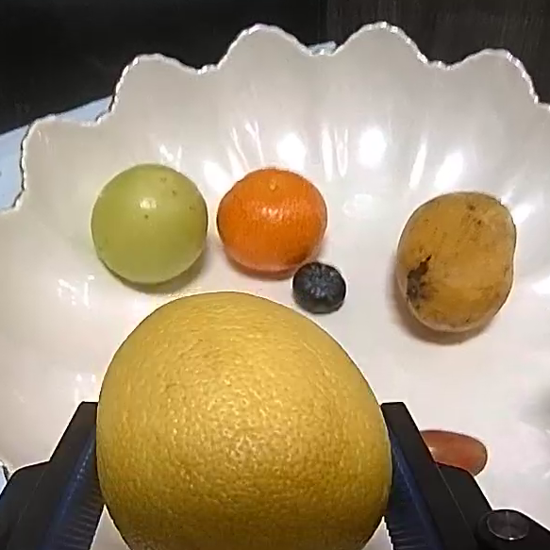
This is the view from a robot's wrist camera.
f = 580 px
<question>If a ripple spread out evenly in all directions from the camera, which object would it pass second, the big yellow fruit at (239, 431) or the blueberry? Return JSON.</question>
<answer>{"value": "the blueberry"}</answer>
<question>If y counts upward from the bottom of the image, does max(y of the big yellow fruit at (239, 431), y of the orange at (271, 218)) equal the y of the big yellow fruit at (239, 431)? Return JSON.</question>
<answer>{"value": "no"}</answer>
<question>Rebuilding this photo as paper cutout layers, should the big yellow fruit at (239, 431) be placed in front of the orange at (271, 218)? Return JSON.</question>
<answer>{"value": "yes"}</answer>
